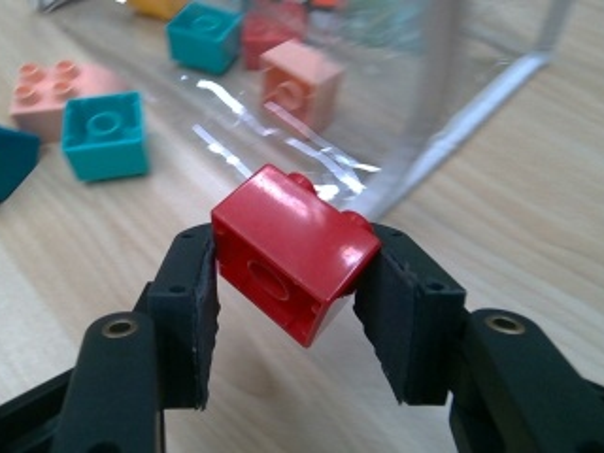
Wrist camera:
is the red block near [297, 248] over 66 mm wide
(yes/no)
no
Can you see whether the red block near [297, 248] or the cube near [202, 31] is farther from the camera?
the cube
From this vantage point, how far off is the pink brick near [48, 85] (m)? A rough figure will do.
0.19 m
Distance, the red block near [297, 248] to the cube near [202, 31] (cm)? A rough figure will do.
17 cm
